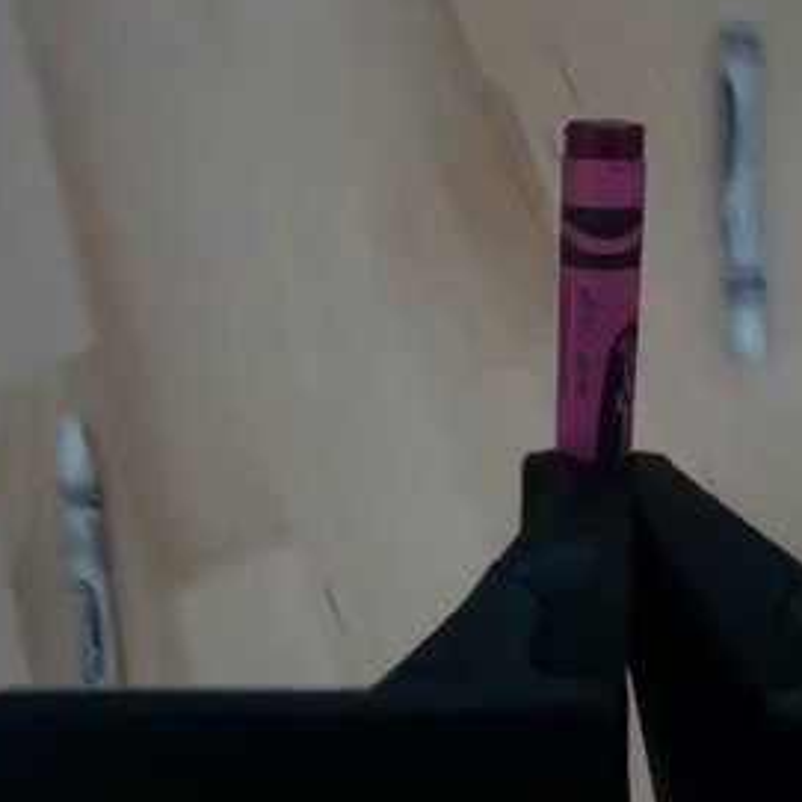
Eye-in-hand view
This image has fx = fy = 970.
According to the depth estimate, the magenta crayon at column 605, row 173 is 9.6 centimeters from the camera.
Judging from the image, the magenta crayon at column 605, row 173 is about 3.5 centimeters long.
